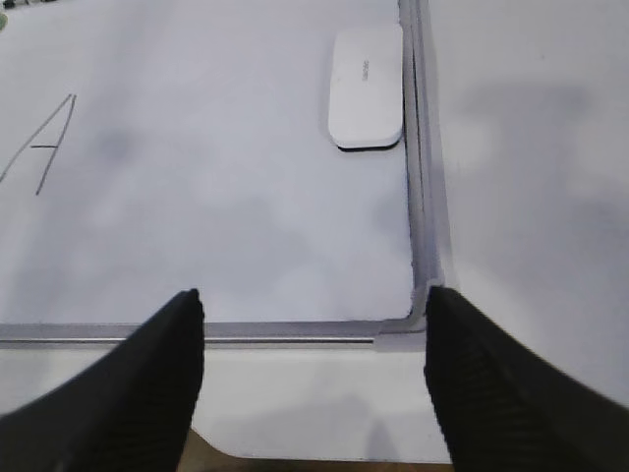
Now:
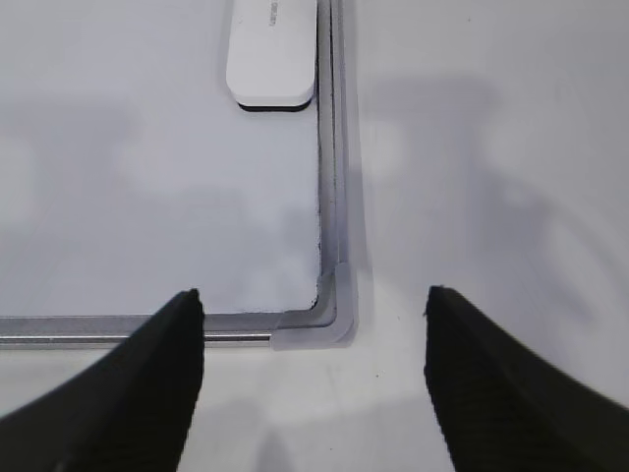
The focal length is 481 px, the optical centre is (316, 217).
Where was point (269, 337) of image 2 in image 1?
[372, 341]
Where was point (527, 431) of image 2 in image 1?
on the gripper
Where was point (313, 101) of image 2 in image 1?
[401, 140]
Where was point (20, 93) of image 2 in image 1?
[167, 148]
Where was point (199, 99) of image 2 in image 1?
[305, 144]
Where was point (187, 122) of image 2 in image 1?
[296, 164]
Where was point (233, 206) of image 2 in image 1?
[337, 232]
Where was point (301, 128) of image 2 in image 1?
[391, 164]
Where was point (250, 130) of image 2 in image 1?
[348, 168]
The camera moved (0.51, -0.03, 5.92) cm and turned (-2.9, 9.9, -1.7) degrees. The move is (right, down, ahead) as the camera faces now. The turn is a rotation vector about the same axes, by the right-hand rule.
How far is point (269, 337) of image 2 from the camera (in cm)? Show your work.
In image 1: (372, 341)
Lens distortion: small
With the camera's turn undone = (372, 341) rotated by (2.9, -9.9, 1.7) degrees = (285, 315)
Disparity in y = 315 − 337 = -22 px
Pixels from centre = 315 − 217 = 98 px
Depth = (focal length × move down − pixels from centre × move ahead) / disparity = (481 × (-0.03) − 98 × 5.92) / (-22) = (-14.43 − 580.16) / (-22) = -594.59 / (-22) = 27.0 cm
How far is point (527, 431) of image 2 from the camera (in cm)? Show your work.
In image 1: it moves with the camera, so can't triangulate
Depth ≈ 6.9 cm
